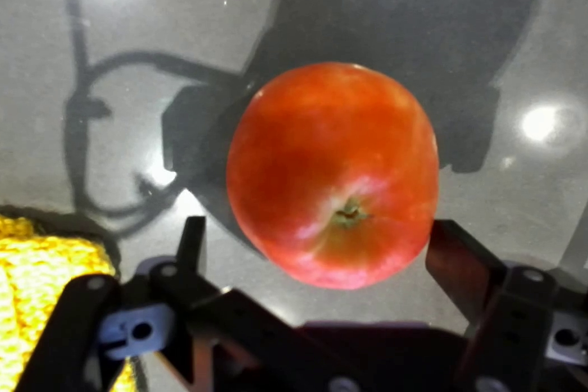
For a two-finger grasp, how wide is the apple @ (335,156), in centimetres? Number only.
7.3
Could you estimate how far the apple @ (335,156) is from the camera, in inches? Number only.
5.0
